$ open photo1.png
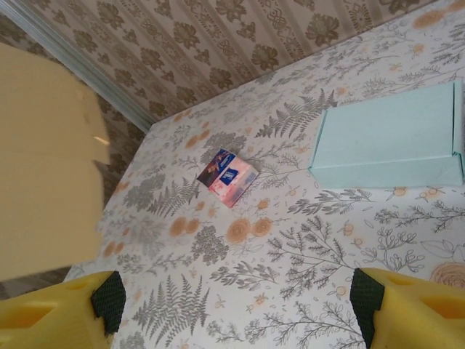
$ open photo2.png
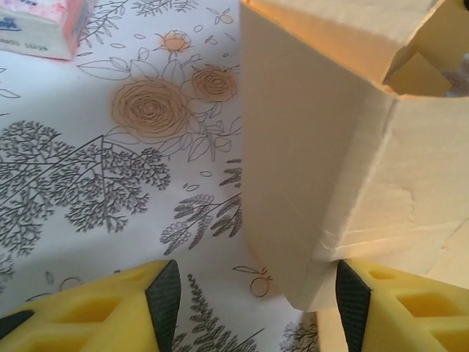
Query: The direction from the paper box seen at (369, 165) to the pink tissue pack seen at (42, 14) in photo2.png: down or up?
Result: up
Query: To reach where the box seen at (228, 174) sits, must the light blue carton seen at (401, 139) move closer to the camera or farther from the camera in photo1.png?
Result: farther
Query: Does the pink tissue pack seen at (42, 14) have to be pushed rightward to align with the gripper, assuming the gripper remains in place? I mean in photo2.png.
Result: yes
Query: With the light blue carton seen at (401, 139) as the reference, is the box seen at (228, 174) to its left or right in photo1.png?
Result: left
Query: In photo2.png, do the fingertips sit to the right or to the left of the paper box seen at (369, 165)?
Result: left
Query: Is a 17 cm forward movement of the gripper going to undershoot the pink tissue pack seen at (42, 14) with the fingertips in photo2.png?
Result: no
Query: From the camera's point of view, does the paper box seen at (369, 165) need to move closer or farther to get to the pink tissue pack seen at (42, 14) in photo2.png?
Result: farther
